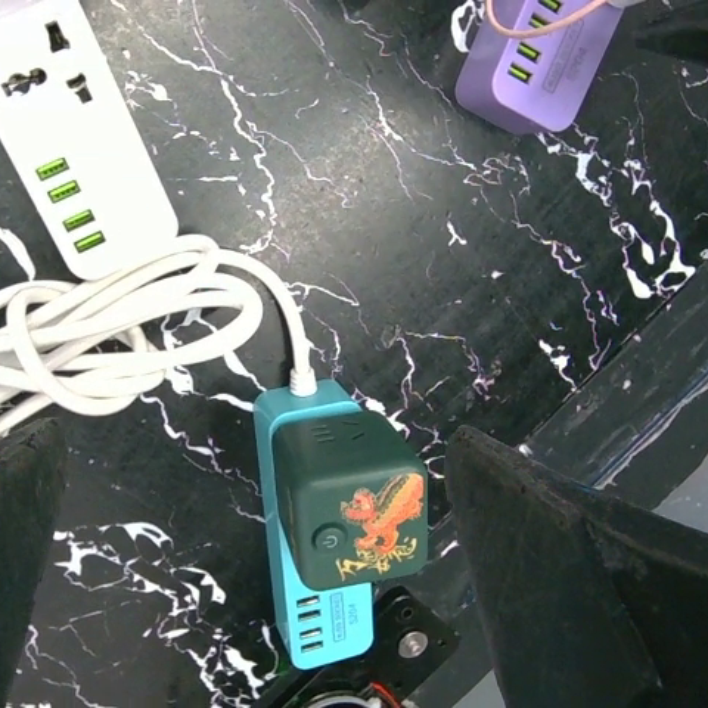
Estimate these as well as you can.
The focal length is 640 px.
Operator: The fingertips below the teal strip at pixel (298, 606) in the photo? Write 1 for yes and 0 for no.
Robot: 0
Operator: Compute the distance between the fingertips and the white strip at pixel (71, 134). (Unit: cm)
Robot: 16
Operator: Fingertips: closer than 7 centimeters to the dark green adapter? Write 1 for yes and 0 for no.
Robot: 0
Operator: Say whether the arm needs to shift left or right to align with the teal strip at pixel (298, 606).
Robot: right
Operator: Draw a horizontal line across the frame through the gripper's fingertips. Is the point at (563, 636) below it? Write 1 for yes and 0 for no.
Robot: 1
